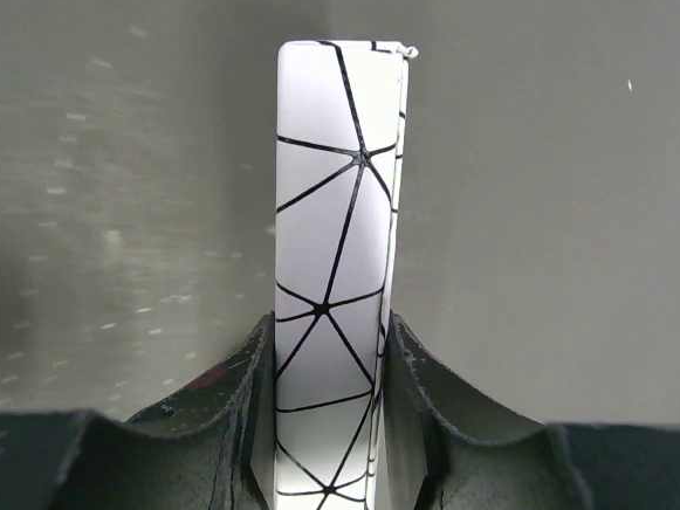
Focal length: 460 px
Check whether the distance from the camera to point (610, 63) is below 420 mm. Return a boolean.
True

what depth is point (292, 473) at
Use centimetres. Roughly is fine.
5 cm

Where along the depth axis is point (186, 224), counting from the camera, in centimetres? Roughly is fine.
18 cm

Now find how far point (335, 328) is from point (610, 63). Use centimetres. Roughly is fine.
18 cm

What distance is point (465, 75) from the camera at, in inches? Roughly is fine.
7 in

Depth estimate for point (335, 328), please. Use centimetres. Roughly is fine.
12 cm

